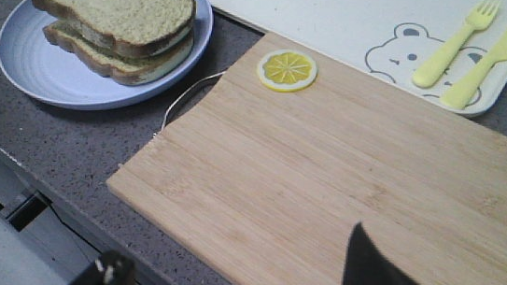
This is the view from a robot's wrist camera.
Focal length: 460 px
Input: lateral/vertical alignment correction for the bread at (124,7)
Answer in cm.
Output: 10.6 centimetres left; 4.7 centimetres up
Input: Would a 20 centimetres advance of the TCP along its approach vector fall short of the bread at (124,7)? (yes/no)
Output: yes
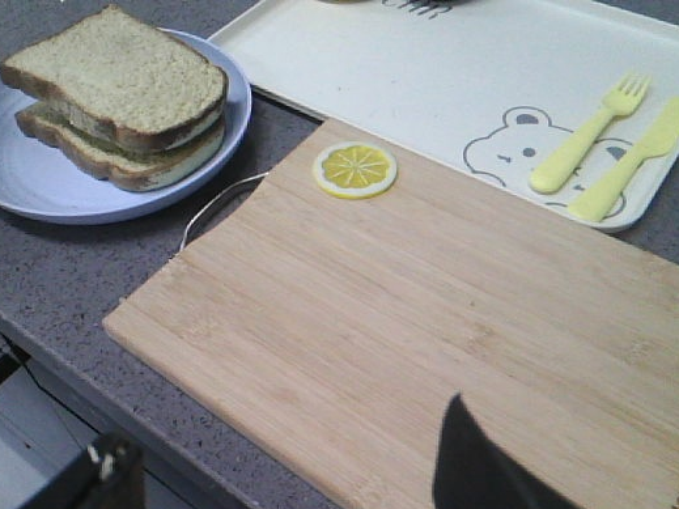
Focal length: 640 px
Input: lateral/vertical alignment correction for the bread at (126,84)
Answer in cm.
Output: 10.8 centimetres left; 5.2 centimetres up
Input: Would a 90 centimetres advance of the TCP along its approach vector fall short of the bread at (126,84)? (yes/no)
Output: no
